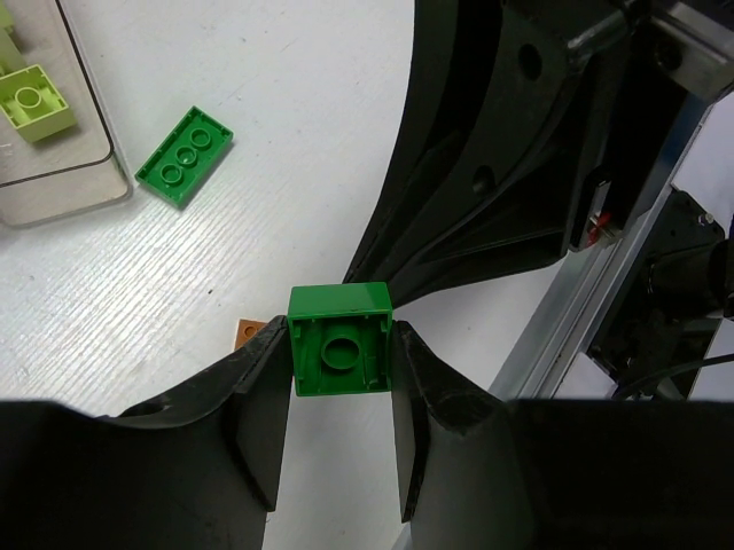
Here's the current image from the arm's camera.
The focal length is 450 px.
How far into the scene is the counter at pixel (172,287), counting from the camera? 29.2 cm
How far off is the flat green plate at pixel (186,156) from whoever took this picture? 30.2 cm
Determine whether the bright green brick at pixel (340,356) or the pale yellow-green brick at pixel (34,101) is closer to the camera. The bright green brick
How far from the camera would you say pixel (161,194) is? 28.8 cm
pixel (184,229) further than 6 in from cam Yes
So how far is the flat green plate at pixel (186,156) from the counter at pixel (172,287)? 8.8 cm
